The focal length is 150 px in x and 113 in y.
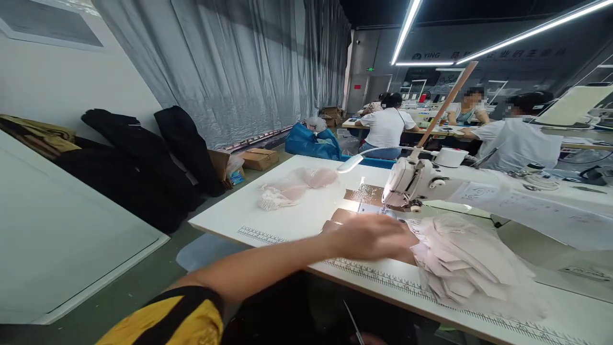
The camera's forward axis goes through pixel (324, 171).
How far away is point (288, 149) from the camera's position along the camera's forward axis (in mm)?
777

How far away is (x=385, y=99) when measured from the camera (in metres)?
1.348

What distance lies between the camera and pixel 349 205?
44.6cm

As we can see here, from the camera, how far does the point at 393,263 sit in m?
0.285

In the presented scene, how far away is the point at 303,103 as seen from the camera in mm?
3375

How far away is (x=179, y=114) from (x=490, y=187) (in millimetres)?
1587

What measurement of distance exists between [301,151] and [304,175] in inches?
10.41

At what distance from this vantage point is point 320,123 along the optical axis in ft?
11.451

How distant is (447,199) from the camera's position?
0.920 feet

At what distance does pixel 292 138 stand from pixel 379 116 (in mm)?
922

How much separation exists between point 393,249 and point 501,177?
9.25 inches

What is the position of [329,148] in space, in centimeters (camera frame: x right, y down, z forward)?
(2.4, -15.6, 78.3)

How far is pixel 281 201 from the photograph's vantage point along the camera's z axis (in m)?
0.417

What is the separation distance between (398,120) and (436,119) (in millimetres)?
1222

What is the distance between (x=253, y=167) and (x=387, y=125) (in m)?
1.577

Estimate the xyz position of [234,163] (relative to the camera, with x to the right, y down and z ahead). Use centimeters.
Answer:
(-93.9, -10.3, 156.9)

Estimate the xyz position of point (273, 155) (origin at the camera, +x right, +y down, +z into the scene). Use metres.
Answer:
(-0.709, -0.295, 2.108)

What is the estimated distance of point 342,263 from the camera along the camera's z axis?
0.292 meters
